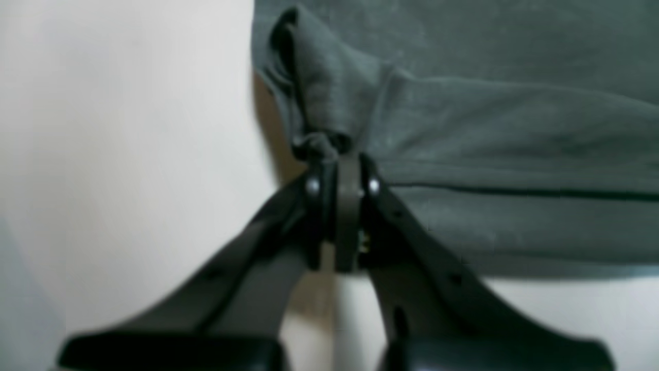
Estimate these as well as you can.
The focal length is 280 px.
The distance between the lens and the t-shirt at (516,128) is 15 centimetres.
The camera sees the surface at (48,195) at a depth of 14 centimetres.
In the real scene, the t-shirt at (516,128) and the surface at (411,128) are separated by 6 centimetres, point to point.
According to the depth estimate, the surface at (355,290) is 14 centimetres from the camera.
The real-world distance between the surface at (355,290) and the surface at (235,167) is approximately 9 centimetres.
